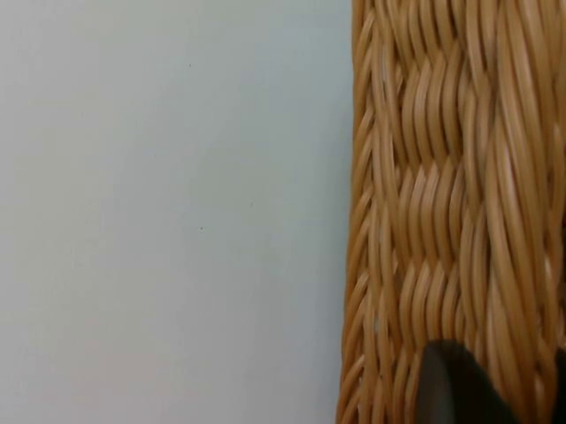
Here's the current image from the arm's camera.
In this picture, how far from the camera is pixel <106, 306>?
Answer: Around 23.6 cm.
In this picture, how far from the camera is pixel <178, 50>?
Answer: Around 26.5 cm.
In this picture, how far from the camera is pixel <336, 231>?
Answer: Around 31.4 cm.
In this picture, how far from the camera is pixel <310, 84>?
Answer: Around 31.1 cm.
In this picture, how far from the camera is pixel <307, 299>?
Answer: Around 29.6 cm.
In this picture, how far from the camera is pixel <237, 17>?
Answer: Around 28.7 cm.
